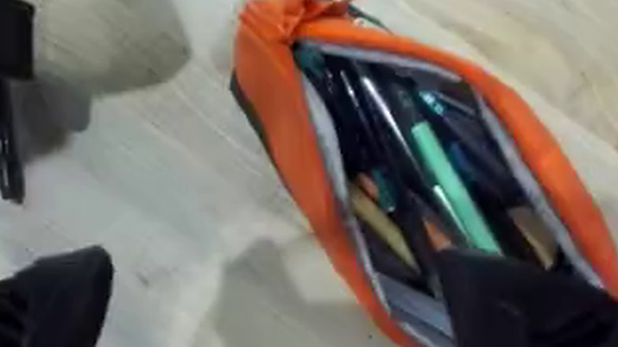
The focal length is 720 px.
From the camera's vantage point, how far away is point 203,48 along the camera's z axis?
15.96 inches

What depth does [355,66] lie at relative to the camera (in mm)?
342

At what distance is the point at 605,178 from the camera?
0.389 metres

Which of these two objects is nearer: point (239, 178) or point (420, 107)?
point (420, 107)

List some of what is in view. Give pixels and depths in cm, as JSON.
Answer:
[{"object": "bag", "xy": [282, 68], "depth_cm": 31.4}]

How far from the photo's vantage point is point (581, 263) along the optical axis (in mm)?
303

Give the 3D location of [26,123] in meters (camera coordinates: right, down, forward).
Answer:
(-0.163, -0.029, 0.410)

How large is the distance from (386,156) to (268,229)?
0.274 feet

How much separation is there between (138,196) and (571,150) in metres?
0.237

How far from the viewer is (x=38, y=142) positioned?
1.343 ft

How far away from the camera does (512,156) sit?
301 mm

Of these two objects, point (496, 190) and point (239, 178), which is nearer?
point (496, 190)

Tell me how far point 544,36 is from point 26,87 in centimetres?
28.9

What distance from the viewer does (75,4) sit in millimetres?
411

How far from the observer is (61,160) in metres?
0.408

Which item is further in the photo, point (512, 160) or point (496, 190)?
point (496, 190)

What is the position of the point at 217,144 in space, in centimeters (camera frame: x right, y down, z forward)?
(-5.1, -1.6, 40.3)

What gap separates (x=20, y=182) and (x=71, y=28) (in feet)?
0.306
